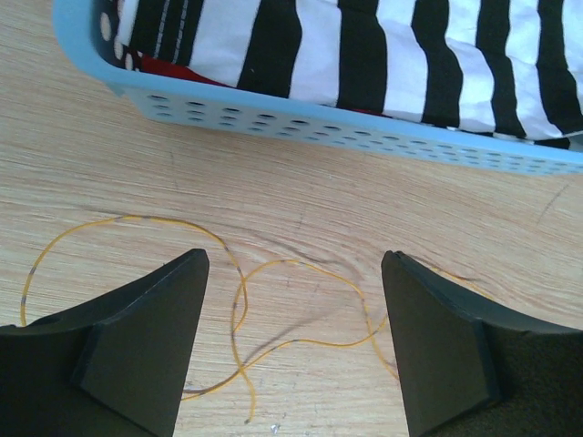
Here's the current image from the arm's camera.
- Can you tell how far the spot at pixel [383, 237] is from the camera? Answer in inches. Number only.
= 9.0
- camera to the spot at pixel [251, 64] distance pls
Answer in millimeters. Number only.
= 128
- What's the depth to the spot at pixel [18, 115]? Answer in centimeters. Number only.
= 17.9
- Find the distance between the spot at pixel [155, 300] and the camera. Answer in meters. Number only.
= 0.094
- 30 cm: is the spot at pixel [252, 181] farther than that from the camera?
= No.
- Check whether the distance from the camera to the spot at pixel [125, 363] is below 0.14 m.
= Yes.
